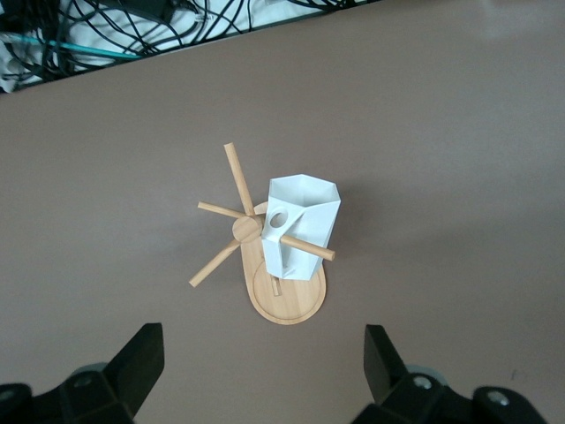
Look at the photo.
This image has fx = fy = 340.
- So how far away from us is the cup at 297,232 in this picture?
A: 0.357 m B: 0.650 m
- A: 0.357 m
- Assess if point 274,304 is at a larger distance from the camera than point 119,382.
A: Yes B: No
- A: Yes
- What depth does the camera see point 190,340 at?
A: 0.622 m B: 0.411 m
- A: 0.622 m
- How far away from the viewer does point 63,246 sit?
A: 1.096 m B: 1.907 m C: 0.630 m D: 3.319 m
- C: 0.630 m
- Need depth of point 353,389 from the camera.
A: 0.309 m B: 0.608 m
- B: 0.608 m
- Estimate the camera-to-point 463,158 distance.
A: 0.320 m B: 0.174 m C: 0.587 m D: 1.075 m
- C: 0.587 m
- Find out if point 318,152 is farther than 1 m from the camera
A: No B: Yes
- A: No
